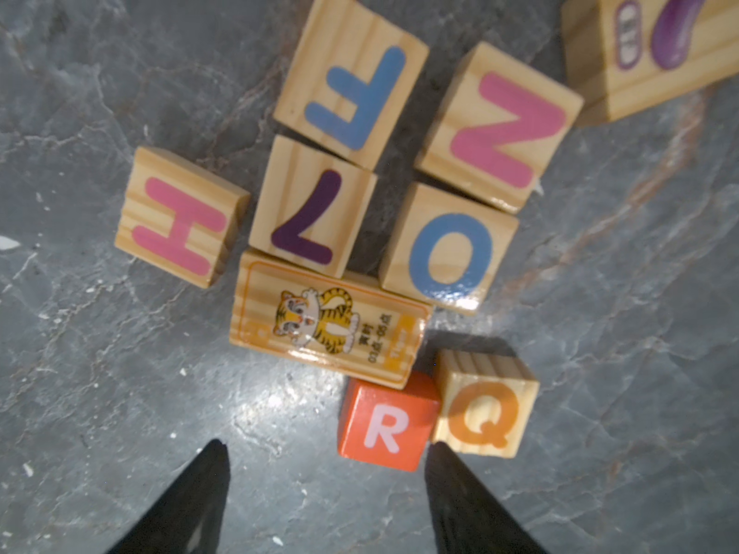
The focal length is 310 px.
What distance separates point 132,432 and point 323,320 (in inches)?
4.06

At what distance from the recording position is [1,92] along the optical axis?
8.2 cm

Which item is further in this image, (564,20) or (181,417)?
(181,417)

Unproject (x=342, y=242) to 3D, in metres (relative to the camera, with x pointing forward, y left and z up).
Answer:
(0.089, 0.008, 0.009)

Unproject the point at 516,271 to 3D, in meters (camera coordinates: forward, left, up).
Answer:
(0.111, -0.048, 0.002)

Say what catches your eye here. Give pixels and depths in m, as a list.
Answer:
- tiger tile [327,321]: 0.096 m

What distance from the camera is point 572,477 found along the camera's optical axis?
0.140 metres

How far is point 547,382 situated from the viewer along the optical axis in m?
0.125

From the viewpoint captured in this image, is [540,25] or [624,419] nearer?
[540,25]

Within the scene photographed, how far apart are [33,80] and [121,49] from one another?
1.18 inches

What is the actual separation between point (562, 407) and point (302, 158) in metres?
0.128

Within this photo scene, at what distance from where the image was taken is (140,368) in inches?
4.43

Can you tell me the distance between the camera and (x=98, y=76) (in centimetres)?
8.3

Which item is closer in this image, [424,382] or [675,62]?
[675,62]

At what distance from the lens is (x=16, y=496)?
0.420 feet

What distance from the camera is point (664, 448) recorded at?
5.41 inches

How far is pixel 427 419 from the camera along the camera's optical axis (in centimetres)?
10.8

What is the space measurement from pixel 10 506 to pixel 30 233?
0.446 ft
